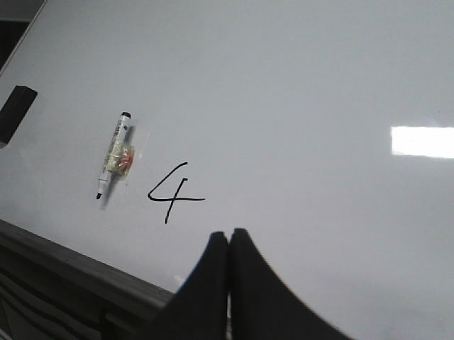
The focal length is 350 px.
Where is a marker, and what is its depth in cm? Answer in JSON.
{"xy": [112, 155], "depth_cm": 47.9}
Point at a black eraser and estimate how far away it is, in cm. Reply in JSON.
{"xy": [23, 95], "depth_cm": 71.0}
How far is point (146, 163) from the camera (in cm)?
47.4
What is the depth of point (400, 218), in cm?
28.7
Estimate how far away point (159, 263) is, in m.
0.392
